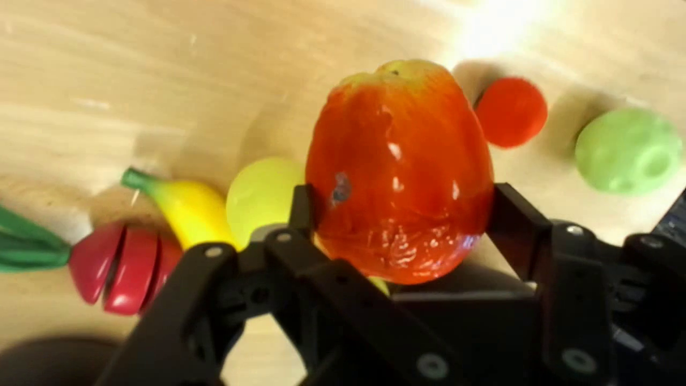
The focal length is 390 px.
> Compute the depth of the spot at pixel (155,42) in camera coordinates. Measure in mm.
199
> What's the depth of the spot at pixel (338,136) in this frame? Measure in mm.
138
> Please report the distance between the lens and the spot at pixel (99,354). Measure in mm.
267
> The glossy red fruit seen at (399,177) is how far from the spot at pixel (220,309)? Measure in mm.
66
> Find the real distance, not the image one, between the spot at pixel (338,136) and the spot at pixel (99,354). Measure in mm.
245
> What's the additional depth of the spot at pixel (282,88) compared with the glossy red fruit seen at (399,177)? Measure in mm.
97
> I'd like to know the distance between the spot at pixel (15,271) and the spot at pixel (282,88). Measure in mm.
171
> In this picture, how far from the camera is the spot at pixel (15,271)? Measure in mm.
206
